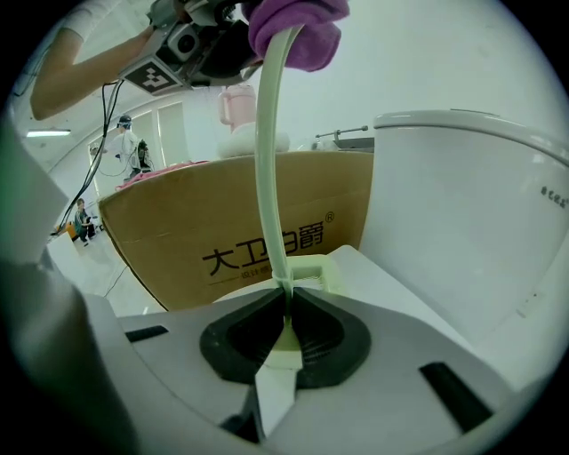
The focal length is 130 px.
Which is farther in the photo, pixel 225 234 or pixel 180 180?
pixel 225 234

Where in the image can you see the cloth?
[311, 49]

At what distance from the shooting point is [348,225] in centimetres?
44.3

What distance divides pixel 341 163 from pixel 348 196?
10.9 centimetres

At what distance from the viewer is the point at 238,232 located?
310 mm

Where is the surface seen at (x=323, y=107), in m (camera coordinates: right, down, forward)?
(0.197, -0.623, 0.566)

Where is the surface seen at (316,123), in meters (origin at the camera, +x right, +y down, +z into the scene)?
(0.178, -0.578, 0.658)

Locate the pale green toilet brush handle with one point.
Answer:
(269, 152)

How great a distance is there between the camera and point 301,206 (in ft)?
1.18

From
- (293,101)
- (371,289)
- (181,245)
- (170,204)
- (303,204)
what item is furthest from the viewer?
(293,101)

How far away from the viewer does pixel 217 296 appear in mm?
350

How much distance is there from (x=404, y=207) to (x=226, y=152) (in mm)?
401

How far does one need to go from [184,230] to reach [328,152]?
391mm

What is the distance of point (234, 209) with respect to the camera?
0.942 feet

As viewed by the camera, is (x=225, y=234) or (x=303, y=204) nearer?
(x=225, y=234)

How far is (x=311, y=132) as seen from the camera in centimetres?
73.2

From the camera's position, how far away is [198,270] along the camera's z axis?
0.30 metres

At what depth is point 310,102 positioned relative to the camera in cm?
63.8

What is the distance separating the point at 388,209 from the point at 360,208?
0.21 metres
